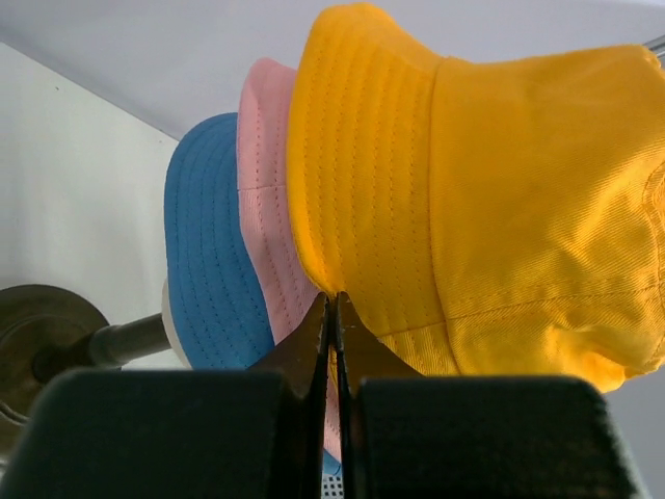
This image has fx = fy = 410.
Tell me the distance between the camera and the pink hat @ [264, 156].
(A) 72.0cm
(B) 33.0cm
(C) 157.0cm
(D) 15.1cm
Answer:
D
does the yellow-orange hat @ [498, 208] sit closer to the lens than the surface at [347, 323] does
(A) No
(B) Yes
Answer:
A
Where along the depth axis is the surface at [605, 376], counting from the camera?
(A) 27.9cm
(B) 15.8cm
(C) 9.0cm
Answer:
B
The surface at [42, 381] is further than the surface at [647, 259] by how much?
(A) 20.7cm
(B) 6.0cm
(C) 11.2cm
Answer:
A
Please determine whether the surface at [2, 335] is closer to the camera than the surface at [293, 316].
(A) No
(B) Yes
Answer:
A
